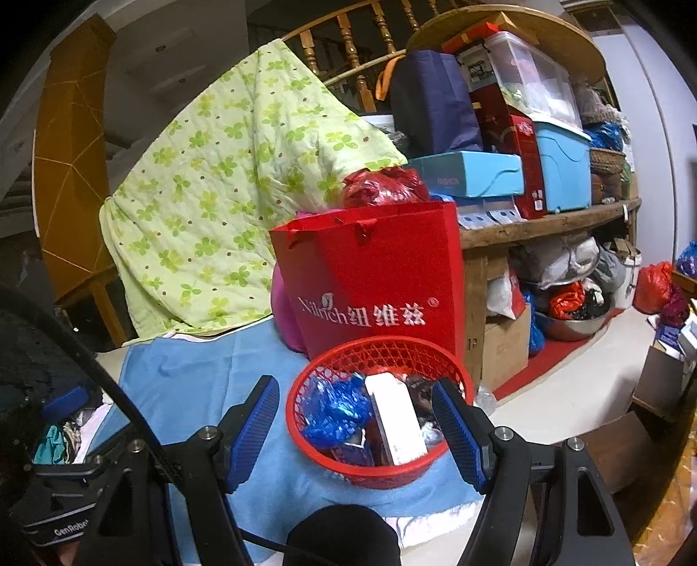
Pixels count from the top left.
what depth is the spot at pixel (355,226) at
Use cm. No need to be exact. 35 centimetres
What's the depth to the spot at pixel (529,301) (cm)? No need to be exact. 93 centimetres
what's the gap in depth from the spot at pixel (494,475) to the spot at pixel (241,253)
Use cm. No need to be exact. 106 centimetres
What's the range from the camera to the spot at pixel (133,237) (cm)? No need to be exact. 94 centimetres
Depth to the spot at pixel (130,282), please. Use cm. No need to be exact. 99 centimetres
